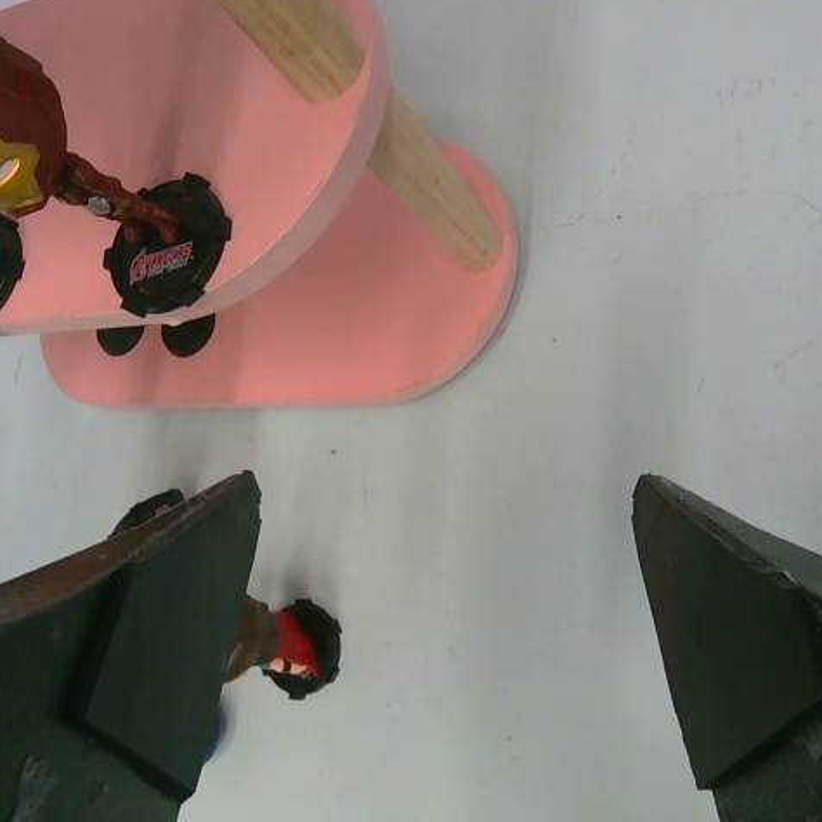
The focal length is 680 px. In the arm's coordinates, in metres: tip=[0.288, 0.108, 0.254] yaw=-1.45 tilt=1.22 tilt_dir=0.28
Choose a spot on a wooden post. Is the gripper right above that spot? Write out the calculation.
Wooden post: at (297, 25)
Where the gripper would land: (627, 563)
Gap right in the picture ~ -0.053 m
Gap up in the picture ~ 0.158 m
Picture right, in the arm's axes = (cos(yaw), sin(yaw)) = (cos(-1.45), sin(-1.45)) = (0.121, -0.993)
Picture up, in the arm's axes = (-sin(yaw), cos(yaw)) = (0.993, 0.121)
Move = gap right * picture right + gap up * picture up = -0.053 * (0.121, -0.993) + 0.158 * (0.993, 0.121) = (0.150, 0.072) m
Target = tip + move = (0.288, 0.108) + (0.150, 0.072) = (0.438, 0.180) m
Length of the move = sqrt(0.150**2 + 0.072**2) = 0.166 m
Lined up (within 0.02 m)? 0.166 >= 0.02, so no
